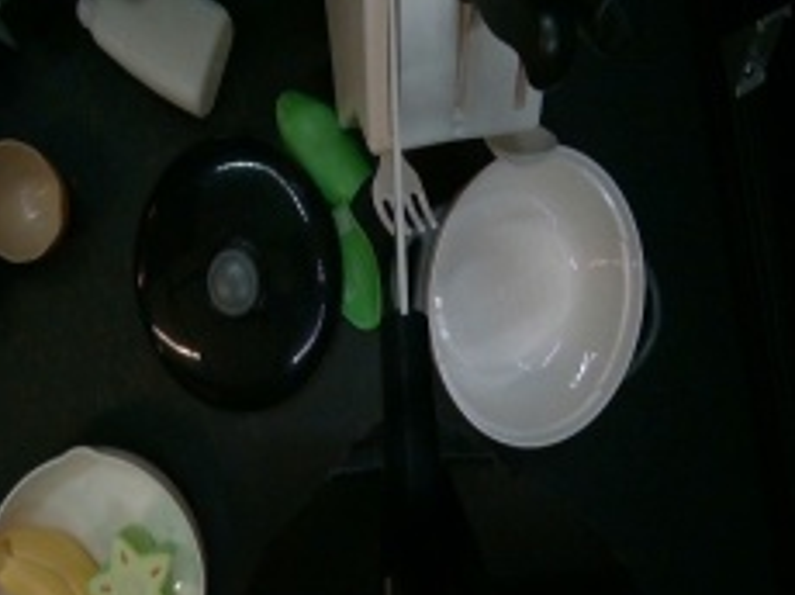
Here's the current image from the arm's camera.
Suppose a robot must pull the black round lid, not push it, so it ends up further off-centre in the image. Which side of the black round lid should the gripper hold, left or right?
left

Is the black round lid's pixel x-coordinate greater than half the image width?
no

